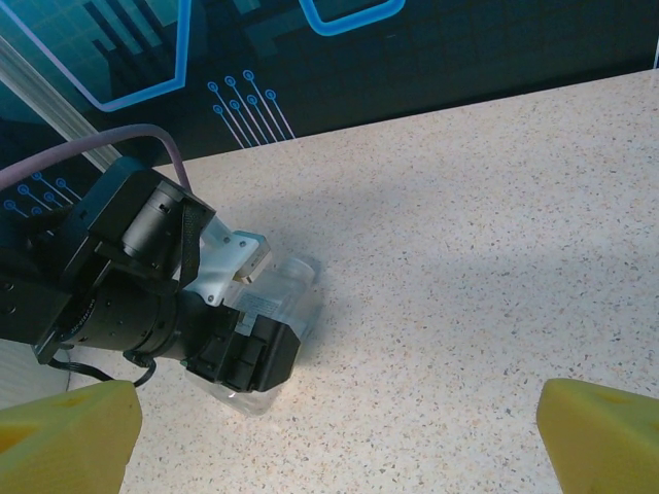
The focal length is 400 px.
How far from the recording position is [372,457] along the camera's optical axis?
1.085ft

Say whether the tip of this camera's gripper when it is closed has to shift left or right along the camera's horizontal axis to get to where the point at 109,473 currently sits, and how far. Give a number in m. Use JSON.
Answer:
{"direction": "left", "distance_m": 0.047}

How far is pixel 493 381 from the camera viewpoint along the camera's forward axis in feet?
1.079

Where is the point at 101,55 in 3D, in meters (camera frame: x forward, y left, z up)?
(0.655, 0.377, 0.322)

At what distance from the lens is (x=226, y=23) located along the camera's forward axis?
22.07 inches

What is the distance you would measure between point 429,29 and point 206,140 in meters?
0.443

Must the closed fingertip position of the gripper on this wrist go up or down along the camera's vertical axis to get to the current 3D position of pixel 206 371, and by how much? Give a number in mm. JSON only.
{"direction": "down", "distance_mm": 61}

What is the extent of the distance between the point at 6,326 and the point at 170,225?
102 mm

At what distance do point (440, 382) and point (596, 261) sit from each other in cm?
17.5

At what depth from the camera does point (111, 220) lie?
243 millimetres

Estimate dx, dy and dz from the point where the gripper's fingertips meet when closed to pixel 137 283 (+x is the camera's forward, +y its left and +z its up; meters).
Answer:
(0.175, 0.131, 0.013)

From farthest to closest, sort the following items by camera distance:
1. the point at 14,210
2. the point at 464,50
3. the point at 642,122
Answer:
the point at 14,210 → the point at 464,50 → the point at 642,122

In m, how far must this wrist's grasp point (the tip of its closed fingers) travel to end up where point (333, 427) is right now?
0.294

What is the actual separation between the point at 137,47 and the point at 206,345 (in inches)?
21.11

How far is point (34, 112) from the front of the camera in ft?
2.421

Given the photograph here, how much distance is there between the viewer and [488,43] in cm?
49.7

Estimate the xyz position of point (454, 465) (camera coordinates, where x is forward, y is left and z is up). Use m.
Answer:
(0.303, -0.094, -0.163)

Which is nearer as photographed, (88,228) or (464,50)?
(88,228)

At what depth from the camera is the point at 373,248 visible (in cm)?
46.9

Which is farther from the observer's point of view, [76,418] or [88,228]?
[88,228]

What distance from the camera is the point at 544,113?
0.489m

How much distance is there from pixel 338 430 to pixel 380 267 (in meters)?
0.176

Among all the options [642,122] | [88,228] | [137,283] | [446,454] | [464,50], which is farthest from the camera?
[464,50]

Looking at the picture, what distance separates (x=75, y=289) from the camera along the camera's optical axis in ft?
0.788

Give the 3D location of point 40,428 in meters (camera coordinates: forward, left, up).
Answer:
(0.068, 0.049, -0.030)

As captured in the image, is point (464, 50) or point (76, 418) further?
point (464, 50)

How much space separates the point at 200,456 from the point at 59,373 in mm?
274
